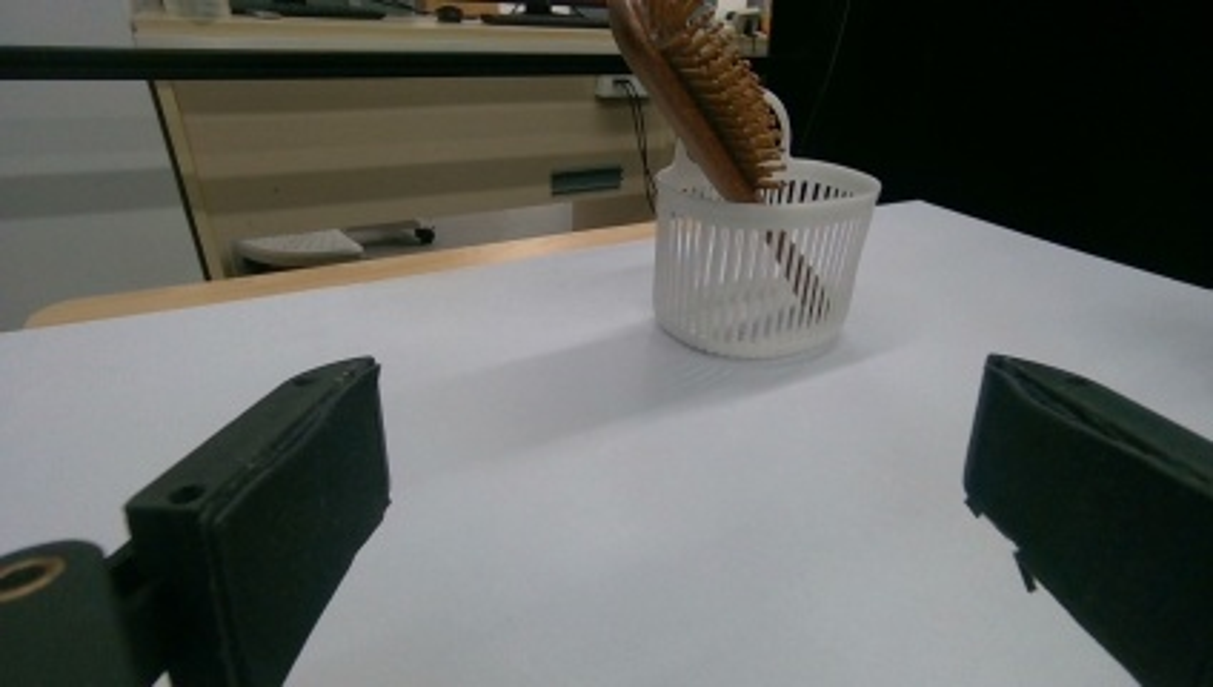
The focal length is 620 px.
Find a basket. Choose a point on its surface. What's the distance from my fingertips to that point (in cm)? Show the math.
Where the fingertips would meet: at (660, 384), depth ~ 11.4 cm
Basket: at (756, 259), depth ~ 32.5 cm
Ahead = object depth - fingertip depth = 32.5 - 11.4 = 21.1 cm
Right of the fingertips ~ 6.8 cm
Down from the fingertips ~ -5.2 cm
Straight-line distance = sqrt(ahead**2 + right**2 + down**2) = sqrt(21.1**2 + 6.8**2 + (-5.2)**2) = 22.8 cm
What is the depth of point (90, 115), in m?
1.091
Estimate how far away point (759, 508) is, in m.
0.256
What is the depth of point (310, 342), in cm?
35.8
